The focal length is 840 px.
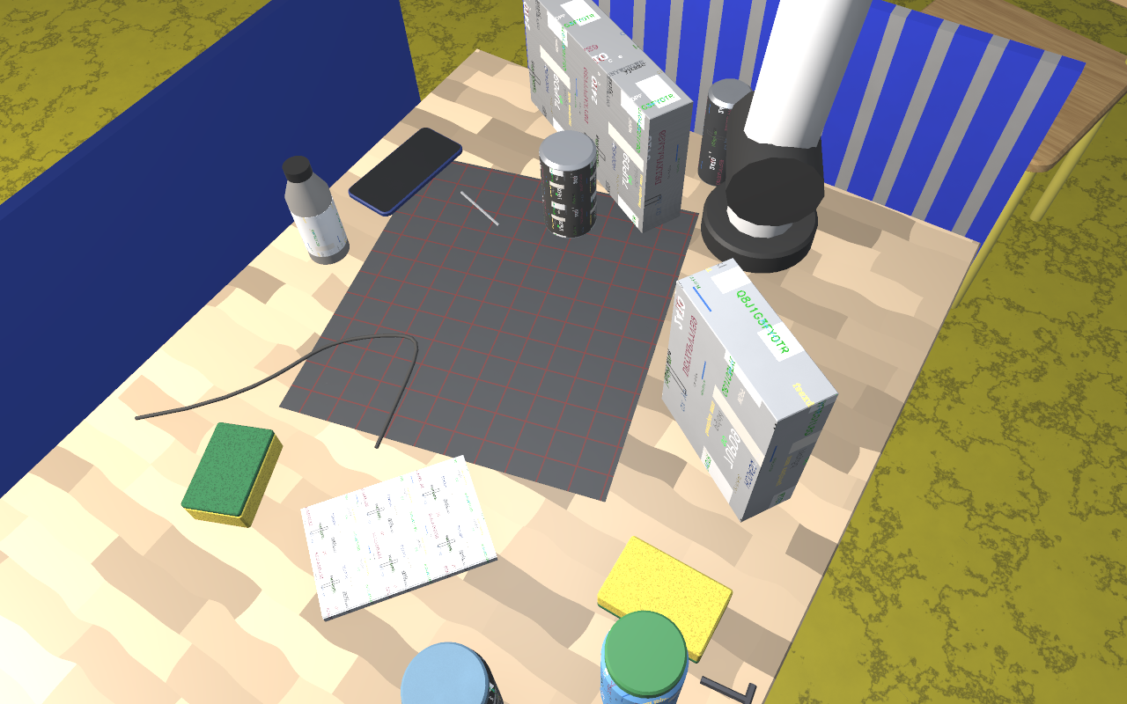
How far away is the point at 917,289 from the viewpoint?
38.95 inches

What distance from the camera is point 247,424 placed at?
91.7cm

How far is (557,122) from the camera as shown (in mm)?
1142

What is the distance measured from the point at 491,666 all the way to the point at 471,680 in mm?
123

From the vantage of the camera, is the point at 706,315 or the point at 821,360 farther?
the point at 821,360

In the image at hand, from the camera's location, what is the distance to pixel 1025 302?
77.50 inches

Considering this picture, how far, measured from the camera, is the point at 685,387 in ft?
2.735

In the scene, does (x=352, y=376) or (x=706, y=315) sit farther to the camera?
(x=352, y=376)

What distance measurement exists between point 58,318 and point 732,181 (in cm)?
81.5

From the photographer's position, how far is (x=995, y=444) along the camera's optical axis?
1767 mm

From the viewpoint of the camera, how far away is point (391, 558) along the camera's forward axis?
2.681 feet

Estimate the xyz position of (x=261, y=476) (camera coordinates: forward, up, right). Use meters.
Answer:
(0.859, -0.127, -0.307)

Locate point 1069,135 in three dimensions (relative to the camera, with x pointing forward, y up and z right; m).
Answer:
(1.619, 0.414, 0.969)

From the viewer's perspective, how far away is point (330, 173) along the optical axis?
1.341 metres

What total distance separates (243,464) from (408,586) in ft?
0.699

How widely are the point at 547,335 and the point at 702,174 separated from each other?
1.020ft

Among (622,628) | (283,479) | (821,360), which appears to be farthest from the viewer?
(821,360)
